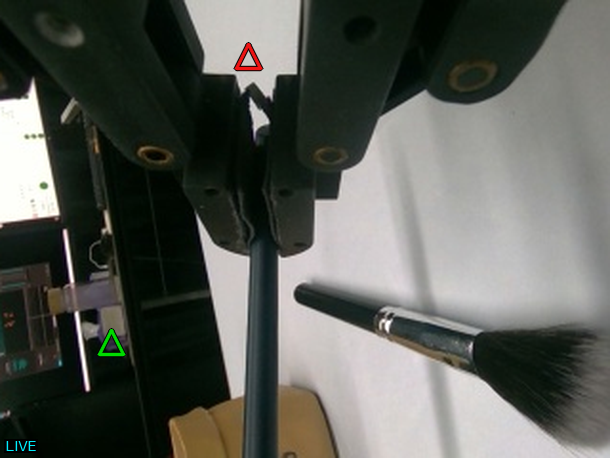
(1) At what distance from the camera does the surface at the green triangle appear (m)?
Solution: 1.207 meters
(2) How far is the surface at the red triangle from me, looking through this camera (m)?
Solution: 0.255 meters
